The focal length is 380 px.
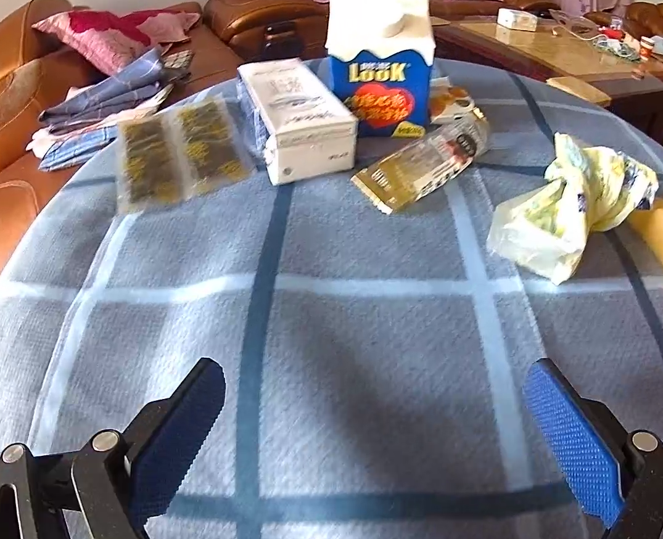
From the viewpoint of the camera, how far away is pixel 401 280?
0.185 metres

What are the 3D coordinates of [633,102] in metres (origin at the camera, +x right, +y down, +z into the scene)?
(0.926, -0.521, 0.821)

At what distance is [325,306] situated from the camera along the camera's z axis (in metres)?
0.176

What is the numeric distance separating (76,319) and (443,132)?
0.837 feet

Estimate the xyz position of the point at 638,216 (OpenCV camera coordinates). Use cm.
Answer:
(20.2, -3.4, 19.1)

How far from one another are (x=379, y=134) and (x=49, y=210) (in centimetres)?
26.5

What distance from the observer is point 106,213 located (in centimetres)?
22.9

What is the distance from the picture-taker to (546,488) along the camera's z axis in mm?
112

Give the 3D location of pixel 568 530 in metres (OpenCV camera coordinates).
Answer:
(0.086, 0.102, 0.098)

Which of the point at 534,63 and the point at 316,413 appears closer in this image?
the point at 316,413

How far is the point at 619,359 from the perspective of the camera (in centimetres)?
14.3

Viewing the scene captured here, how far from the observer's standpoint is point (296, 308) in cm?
17.4

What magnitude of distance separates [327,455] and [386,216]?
5.35 inches

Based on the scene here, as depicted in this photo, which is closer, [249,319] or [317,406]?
[317,406]

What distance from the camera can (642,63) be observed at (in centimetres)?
103.2

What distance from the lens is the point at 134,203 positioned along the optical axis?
0.759ft

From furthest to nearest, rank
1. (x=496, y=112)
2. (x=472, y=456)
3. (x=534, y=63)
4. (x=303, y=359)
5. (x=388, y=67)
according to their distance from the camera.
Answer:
1. (x=534, y=63)
2. (x=496, y=112)
3. (x=388, y=67)
4. (x=303, y=359)
5. (x=472, y=456)

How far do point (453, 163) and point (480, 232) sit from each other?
5.6 centimetres

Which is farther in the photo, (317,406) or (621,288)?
(621,288)

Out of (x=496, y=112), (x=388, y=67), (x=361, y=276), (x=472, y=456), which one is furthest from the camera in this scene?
(x=496, y=112)

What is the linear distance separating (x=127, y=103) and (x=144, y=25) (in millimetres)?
892

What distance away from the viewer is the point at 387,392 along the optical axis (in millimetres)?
147

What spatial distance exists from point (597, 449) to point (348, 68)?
253mm
